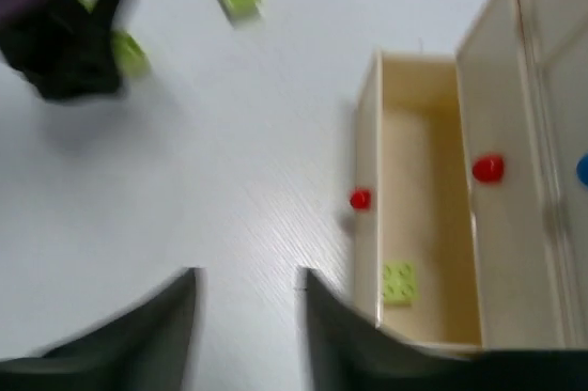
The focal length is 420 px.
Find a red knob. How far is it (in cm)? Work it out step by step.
Position in the image: (488, 169)
Opposite edges: (488, 155), (488, 183)
Size in the image = 183 − 155 = 28 px
Physical size ≈ 1.7 cm
Distance from the camera = focal length × physical size ÷ size in the image = 420 × 1.7 ÷ 28 = 25.5 cm
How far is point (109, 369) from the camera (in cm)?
7.0
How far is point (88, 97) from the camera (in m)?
0.331
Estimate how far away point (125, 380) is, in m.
0.078
